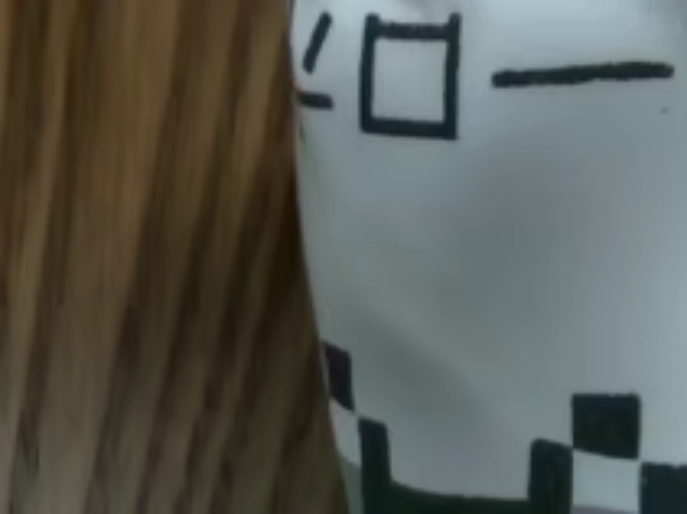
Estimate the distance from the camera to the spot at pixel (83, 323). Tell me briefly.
Looks like 5.1 inches.

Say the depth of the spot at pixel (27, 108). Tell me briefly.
Close to 4.8 inches.

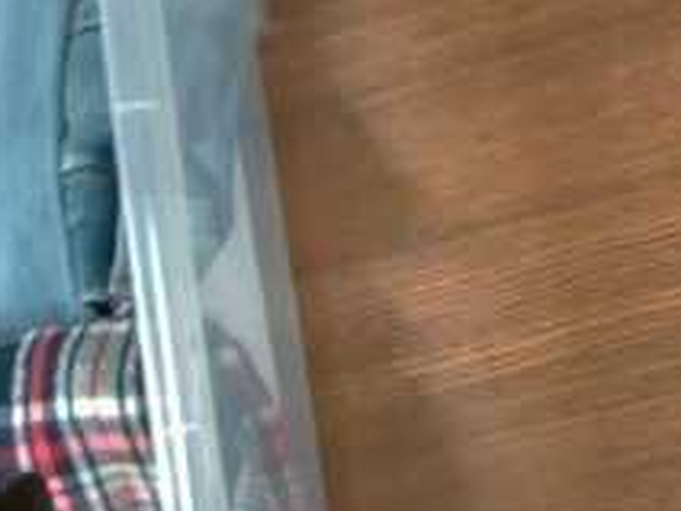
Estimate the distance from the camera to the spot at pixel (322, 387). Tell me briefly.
Looks like 15.7 inches.

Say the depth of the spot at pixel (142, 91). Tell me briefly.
Close to 10.9 inches.

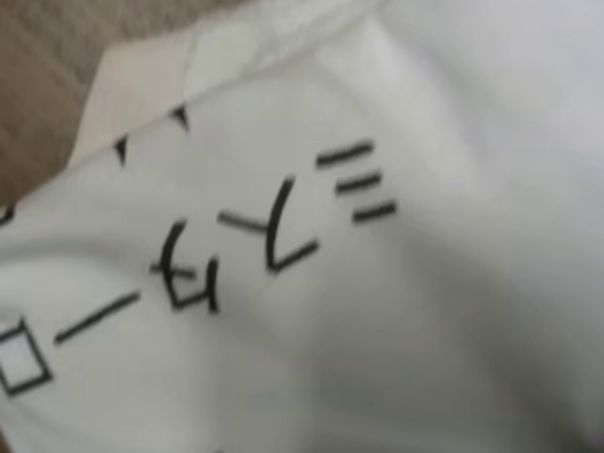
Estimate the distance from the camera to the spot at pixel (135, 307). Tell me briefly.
Looks like 4.4 inches.

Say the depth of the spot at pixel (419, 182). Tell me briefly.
Close to 4.5 inches.

